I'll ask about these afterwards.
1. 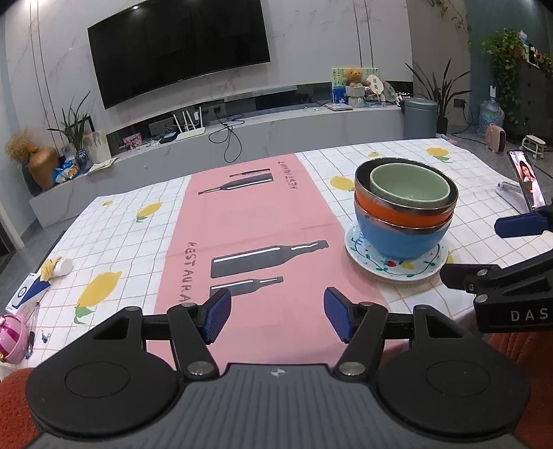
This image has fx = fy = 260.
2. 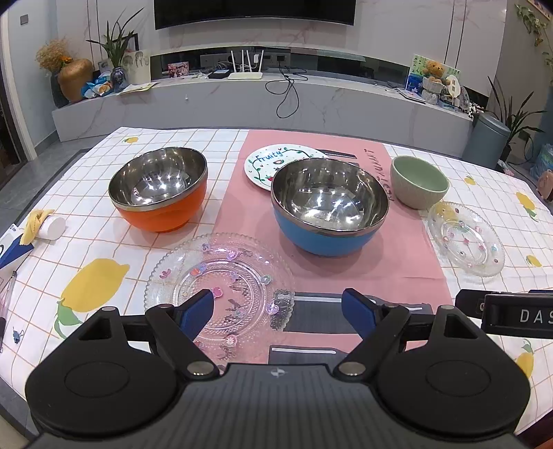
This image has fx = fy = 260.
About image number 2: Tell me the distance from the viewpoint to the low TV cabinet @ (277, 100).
~132.3 centimetres

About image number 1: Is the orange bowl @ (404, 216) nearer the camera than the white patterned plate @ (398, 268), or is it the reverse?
the orange bowl

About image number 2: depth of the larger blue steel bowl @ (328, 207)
~30.3 centimetres

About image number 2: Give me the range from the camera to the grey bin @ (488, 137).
~107.9 centimetres

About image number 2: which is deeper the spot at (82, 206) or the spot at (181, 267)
the spot at (82, 206)

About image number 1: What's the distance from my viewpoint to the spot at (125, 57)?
~121.4 centimetres

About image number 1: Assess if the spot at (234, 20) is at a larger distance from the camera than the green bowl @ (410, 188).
yes

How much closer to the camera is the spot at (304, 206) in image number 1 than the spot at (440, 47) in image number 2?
63.6 centimetres

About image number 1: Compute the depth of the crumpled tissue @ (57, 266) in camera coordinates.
~38.6 centimetres

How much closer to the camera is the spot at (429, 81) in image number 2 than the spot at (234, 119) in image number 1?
48.4 centimetres

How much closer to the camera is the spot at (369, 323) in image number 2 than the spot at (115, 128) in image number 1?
147.2 centimetres

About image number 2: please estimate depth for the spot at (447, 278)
~26.8 centimetres

